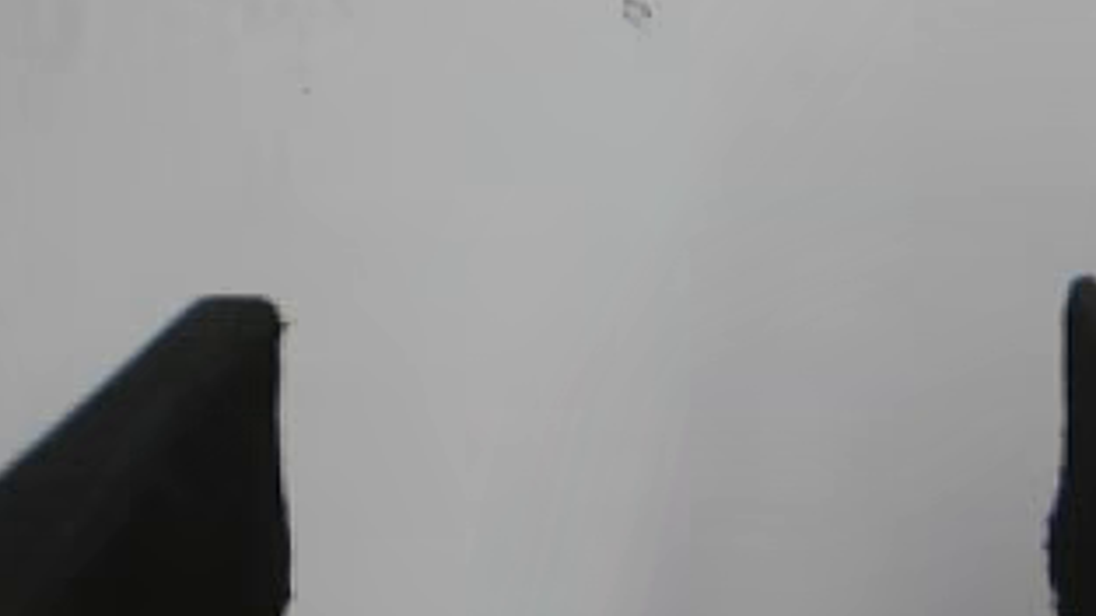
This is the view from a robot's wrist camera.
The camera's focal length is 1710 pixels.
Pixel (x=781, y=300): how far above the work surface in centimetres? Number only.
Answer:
0.0
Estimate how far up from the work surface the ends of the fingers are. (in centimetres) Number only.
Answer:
21.5
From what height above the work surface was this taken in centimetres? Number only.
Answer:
32.7
